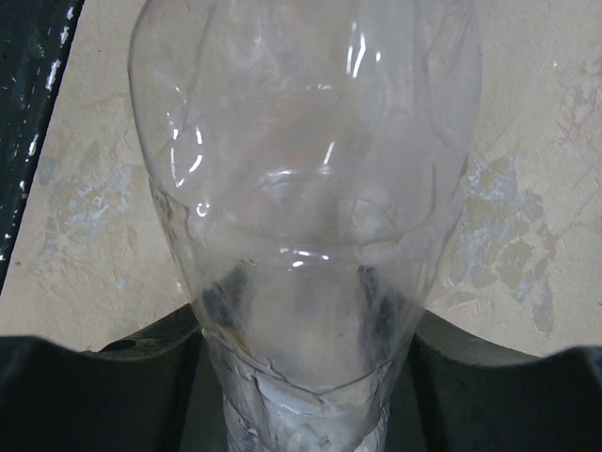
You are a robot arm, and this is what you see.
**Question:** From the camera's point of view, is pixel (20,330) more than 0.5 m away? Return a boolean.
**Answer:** false

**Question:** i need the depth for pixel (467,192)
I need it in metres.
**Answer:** 0.224 m

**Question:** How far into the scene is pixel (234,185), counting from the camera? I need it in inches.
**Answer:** 9.0 in

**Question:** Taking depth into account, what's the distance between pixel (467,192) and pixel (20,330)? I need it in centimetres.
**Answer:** 29.7 cm

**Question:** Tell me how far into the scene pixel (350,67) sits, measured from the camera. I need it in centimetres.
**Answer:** 21.9 cm

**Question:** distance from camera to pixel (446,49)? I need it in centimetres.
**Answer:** 21.4 cm

